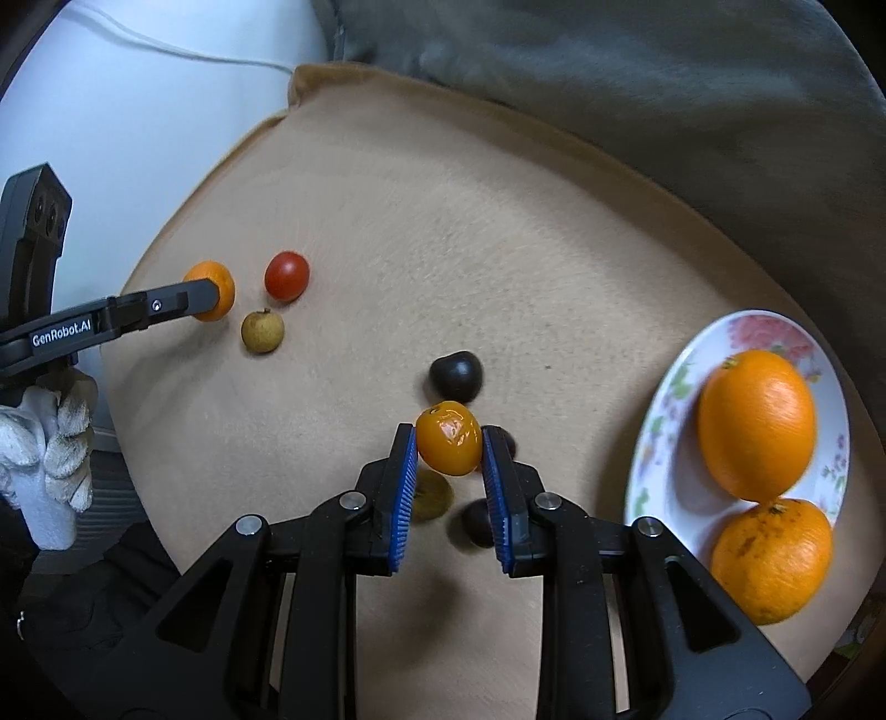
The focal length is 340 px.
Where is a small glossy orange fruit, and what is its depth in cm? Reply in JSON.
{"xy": [449, 438], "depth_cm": 11.2}
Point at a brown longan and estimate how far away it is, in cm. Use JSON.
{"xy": [432, 494], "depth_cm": 14.6}
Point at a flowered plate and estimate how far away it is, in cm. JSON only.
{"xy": [673, 388], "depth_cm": 12.9}
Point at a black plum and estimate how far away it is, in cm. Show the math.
Pixel: (457, 377)
Endpoints: (432, 388), (483, 371)
Apparent size = √((483 - 432)² + (388 - 371)²) = 54 px
Physical size ≈ 2.6 cm
Distance = focal length × physical size / apparent size = 340 × 2.6 / 54 = 16.4 cm
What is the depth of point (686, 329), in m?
0.16
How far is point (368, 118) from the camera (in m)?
0.25
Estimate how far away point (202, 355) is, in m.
0.21
